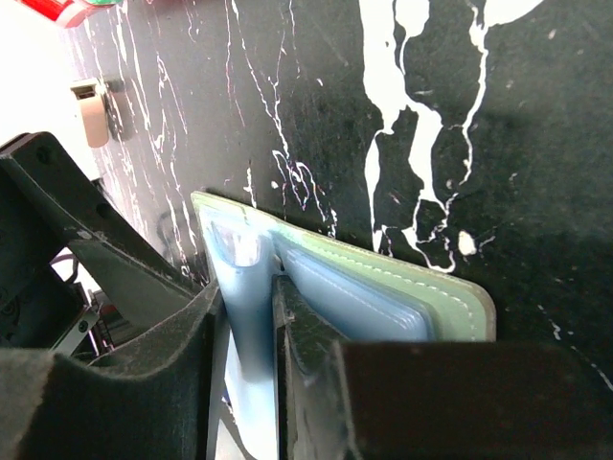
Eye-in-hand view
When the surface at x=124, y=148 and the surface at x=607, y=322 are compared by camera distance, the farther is the surface at x=124, y=148.
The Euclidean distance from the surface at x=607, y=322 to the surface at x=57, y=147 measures nineteen centimetres.
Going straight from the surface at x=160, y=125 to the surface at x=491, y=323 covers twenty centimetres.
